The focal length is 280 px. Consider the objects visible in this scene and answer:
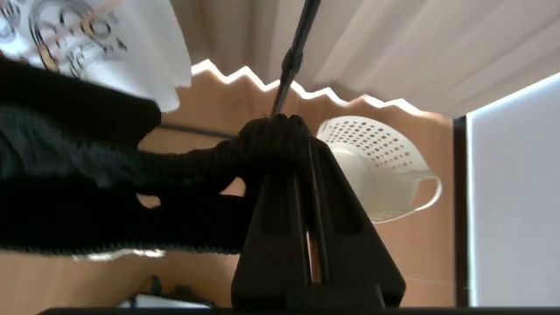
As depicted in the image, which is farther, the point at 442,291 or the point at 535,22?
the point at 442,291

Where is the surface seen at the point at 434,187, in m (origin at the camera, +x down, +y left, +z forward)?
(0.106, -0.585, 1.067)

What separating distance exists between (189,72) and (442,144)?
1264 millimetres

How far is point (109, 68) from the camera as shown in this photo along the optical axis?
0.665m

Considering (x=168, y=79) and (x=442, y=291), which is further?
(x=442, y=291)

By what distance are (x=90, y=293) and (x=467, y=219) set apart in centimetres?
160.1

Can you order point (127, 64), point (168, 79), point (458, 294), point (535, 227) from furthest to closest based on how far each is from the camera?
point (458, 294) > point (535, 227) > point (168, 79) > point (127, 64)

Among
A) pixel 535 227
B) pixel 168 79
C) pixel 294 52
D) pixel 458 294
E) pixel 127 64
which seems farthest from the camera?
pixel 458 294

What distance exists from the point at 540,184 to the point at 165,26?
130.4cm

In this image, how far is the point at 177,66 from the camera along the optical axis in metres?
0.838

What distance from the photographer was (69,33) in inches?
20.84

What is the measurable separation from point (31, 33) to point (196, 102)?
0.825 meters

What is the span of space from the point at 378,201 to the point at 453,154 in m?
0.571

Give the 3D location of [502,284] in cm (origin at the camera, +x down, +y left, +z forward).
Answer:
(47.8, -85.3, 107.7)

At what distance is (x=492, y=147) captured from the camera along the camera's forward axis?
1218mm

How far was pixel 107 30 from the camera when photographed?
1.848 ft

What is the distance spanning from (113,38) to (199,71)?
0.746m

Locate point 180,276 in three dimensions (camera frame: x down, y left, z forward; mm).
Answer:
(463, 390, 1128)

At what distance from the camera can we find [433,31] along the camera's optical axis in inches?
34.75

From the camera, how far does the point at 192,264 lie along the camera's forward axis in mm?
1145

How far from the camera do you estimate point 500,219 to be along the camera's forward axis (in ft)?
3.700

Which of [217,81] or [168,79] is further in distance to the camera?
[217,81]

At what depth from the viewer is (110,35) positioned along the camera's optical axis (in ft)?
1.899
